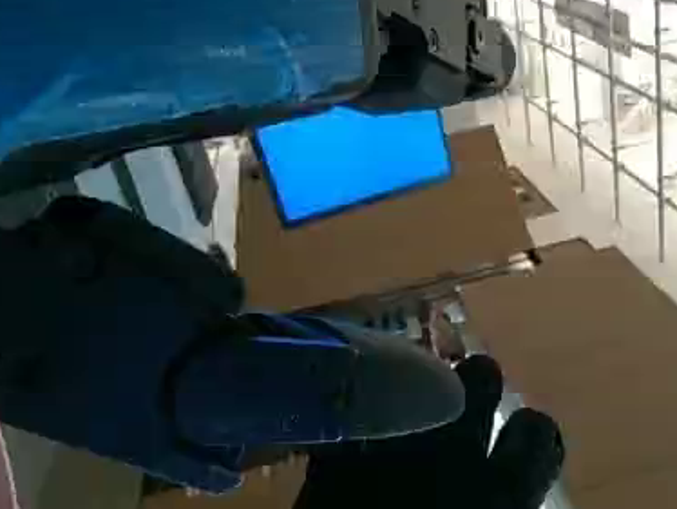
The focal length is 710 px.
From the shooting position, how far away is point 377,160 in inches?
50.92

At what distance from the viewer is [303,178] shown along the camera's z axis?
1.29m

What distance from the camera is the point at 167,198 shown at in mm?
1098

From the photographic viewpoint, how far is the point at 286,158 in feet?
4.18

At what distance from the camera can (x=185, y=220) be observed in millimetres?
1143

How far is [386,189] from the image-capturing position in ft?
4.32
